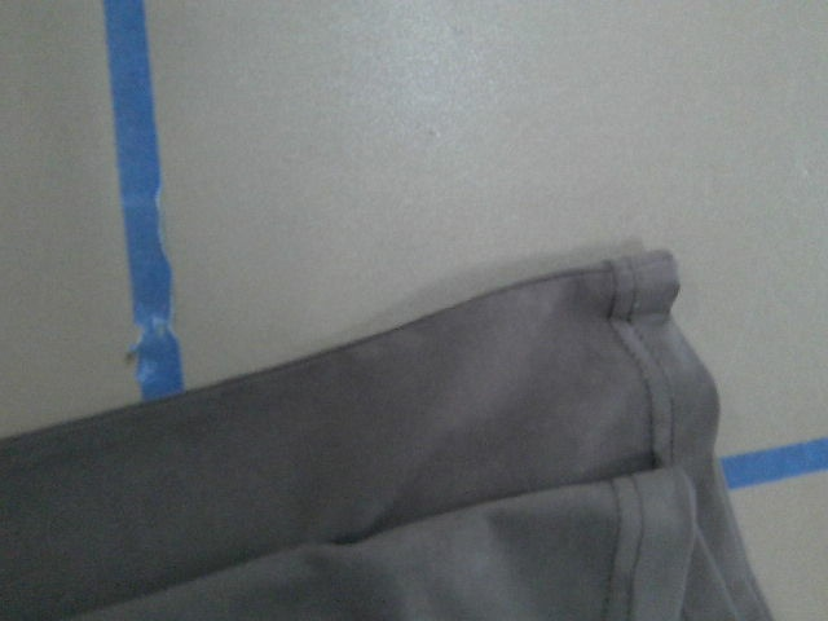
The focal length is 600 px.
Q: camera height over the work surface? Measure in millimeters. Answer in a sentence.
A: The camera is at 158 mm.
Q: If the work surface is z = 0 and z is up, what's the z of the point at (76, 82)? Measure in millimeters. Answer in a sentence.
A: It's 0 mm up.
